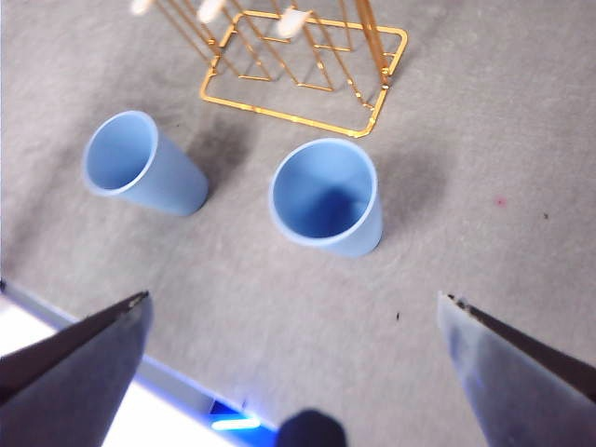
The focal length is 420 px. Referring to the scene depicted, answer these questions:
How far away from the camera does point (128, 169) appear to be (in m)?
0.443

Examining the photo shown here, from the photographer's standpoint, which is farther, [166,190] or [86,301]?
[86,301]

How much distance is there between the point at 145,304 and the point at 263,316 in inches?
12.25

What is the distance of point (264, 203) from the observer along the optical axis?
0.447m

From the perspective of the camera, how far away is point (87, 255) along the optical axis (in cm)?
50.1

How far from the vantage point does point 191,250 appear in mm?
458

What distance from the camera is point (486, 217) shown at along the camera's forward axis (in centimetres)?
36.8

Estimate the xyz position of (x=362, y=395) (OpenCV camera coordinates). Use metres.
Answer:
(0.010, 0.031, 0.076)

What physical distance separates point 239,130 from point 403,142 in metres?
0.188

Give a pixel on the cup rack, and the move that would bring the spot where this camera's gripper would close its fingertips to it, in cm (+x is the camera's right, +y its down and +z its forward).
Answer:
(279, 113), offset (-2.9, -14.8, 33.7)

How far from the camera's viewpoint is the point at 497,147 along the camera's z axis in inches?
15.04

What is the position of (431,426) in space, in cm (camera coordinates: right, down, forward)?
(1.6, 2.6, 5.4)

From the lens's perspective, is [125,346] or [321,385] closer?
[125,346]

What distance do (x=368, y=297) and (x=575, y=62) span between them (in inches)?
11.18

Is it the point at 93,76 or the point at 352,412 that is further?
the point at 93,76

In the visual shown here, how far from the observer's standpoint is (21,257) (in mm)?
534

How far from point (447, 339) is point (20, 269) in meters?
0.578

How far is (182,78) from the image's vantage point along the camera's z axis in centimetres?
53.7
